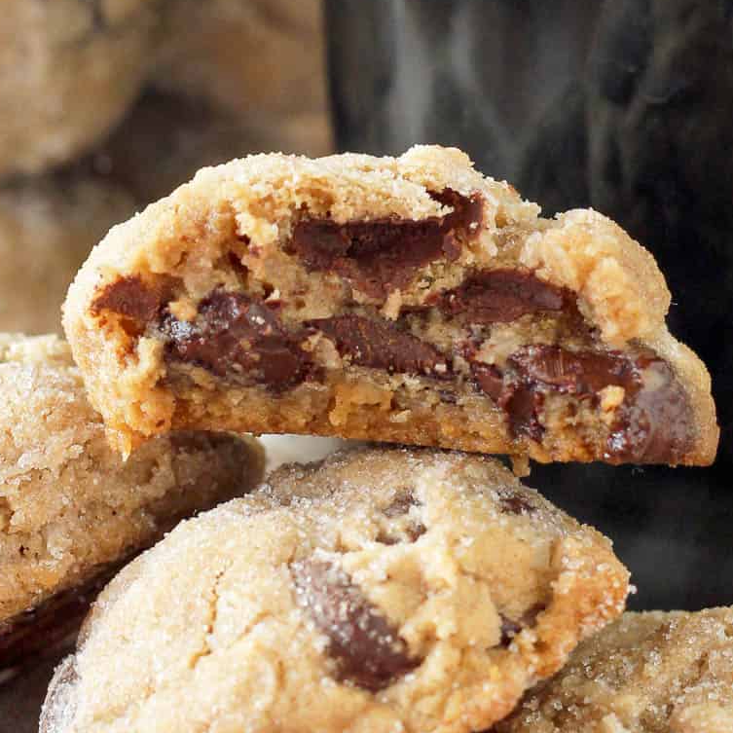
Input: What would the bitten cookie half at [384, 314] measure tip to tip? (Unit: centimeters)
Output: I'd put the bitten cookie half at [384, 314] at 6.1 centimeters.
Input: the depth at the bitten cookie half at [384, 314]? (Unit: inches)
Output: Maybe 11.5 inches.
